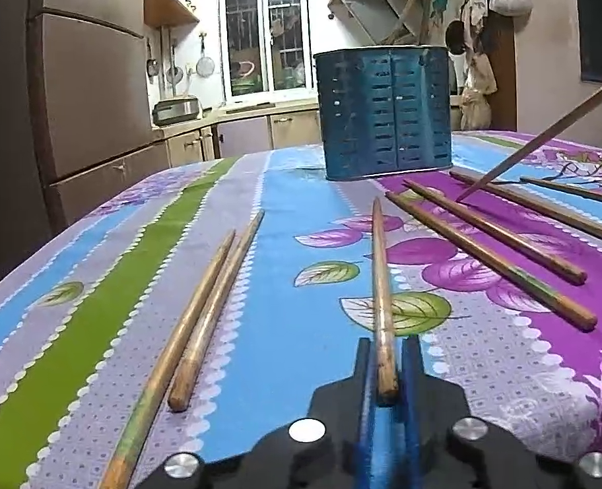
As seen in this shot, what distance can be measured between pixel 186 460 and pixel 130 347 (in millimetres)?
109

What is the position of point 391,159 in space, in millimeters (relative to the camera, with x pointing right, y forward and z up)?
(94, 417, 91)

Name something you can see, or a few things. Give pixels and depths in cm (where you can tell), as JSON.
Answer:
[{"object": "darker chopstick", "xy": [578, 111]}, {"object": "flowered tablecloth", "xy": [77, 322], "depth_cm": 19.7}, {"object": "pale chopstick", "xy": [381, 282], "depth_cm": 18.0}]

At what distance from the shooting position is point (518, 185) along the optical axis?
32.4 centimetres

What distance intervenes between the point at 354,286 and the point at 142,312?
10.9 centimetres

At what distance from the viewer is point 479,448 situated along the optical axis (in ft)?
0.214

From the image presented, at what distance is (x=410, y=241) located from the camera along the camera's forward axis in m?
0.234

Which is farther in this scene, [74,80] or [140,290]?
[74,80]

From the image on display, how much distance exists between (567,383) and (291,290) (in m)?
0.131

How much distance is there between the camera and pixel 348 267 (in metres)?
0.210

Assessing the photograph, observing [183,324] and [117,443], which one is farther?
[183,324]

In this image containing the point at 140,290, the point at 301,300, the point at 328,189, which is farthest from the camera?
the point at 328,189

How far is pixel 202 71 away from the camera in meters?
3.191

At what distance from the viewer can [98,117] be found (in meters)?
0.850

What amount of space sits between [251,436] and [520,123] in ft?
5.222

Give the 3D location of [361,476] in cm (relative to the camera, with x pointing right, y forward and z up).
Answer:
(1.0, 7.0, -4.5)

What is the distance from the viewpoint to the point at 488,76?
4.451 ft

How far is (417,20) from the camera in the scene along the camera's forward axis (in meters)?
1.997
